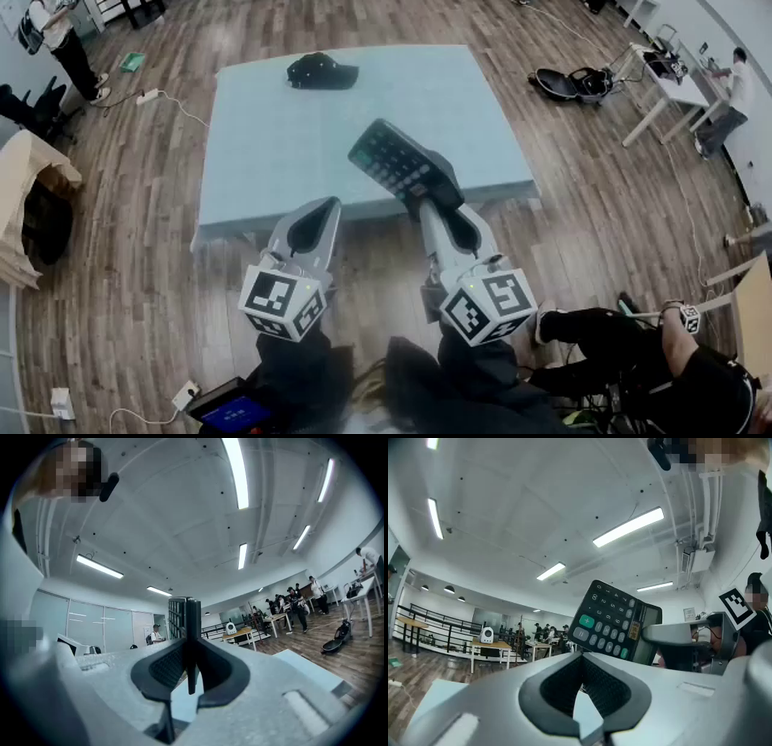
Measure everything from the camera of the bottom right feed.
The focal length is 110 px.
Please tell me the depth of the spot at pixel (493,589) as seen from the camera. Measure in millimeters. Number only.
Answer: 3085
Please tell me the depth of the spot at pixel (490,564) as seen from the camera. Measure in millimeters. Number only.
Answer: 3110
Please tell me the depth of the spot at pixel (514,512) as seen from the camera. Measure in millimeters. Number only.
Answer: 1989
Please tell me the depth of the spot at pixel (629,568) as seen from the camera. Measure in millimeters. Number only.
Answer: 3397
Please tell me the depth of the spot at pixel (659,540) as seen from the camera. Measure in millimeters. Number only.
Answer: 2197
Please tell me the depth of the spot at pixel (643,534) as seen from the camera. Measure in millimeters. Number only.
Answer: 2267
